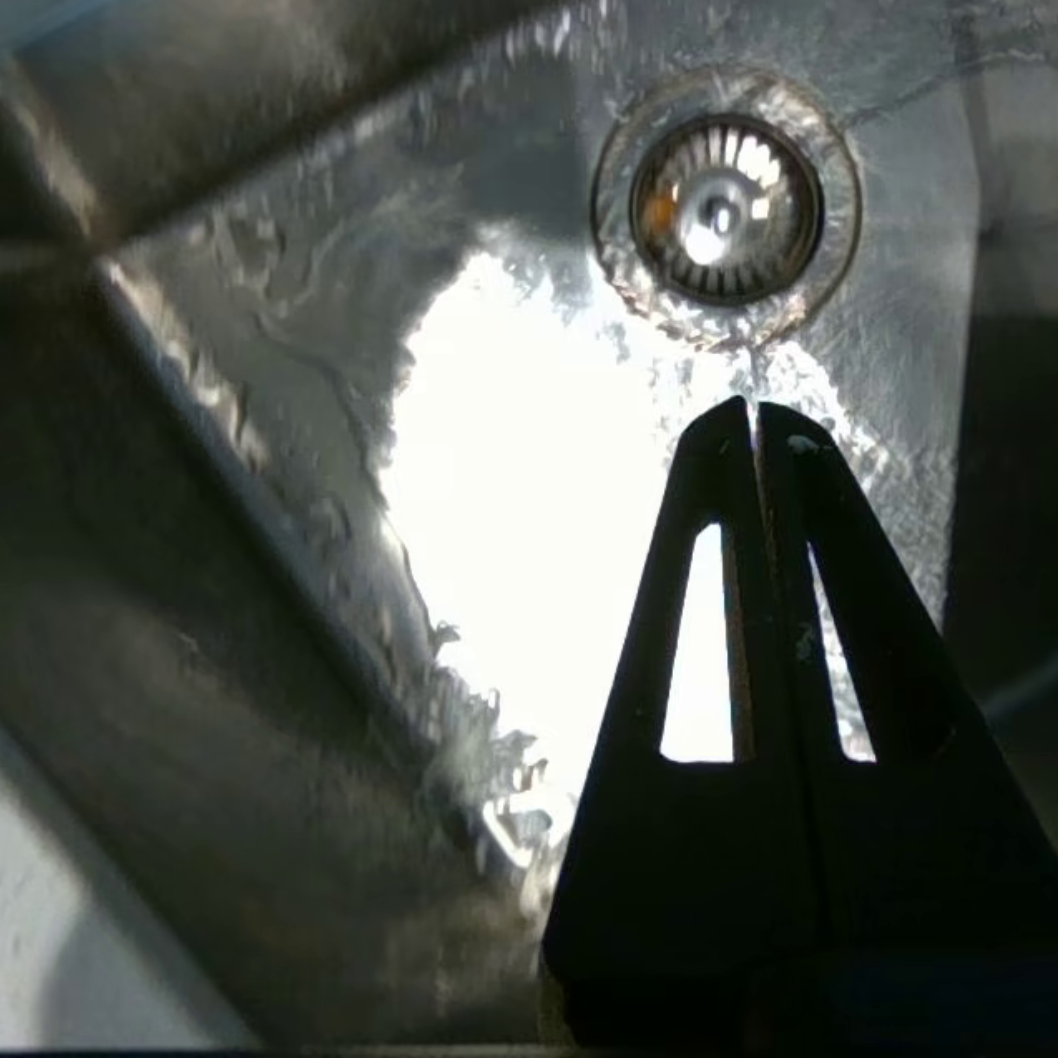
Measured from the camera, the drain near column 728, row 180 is 17 in away.
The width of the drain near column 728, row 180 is 4 in.
